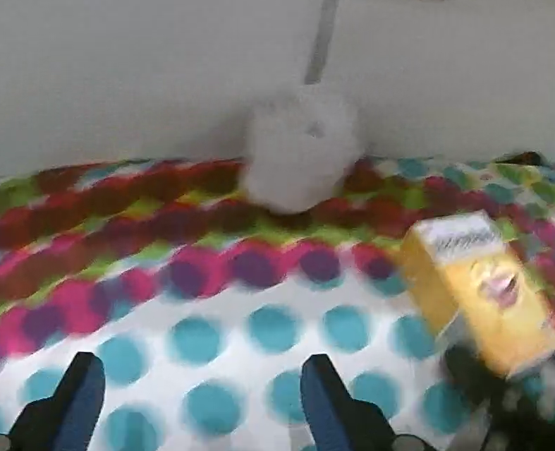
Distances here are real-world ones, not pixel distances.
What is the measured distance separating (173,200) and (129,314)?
0.250 feet

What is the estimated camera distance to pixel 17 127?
22.3cm

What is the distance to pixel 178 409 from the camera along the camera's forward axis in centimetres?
16.0

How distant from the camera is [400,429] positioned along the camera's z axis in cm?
16.5

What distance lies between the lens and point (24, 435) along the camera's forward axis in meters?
0.069

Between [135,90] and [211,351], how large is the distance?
0.486 feet

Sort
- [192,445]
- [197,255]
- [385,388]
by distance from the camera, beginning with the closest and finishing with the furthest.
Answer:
[192,445]
[385,388]
[197,255]

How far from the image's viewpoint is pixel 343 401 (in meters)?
0.094

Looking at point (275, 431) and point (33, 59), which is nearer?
point (275, 431)

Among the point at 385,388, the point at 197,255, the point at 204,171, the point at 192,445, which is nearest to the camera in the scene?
the point at 192,445

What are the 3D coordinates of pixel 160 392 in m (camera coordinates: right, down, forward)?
(-0.047, 0.069, 0.164)

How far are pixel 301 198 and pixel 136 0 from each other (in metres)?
0.134

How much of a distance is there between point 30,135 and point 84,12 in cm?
8.8

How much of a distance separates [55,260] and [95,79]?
102mm

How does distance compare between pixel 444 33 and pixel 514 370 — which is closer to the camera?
pixel 514 370

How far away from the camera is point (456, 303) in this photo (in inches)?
6.91

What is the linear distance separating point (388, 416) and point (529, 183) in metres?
0.229

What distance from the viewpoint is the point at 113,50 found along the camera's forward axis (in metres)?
0.206

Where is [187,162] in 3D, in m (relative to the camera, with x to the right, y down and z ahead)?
(-0.055, -0.039, 0.262)

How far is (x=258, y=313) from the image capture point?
0.197m

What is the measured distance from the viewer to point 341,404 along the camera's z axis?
9.4 centimetres

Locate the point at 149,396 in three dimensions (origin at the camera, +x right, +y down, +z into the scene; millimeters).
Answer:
(-51, 70, 162)
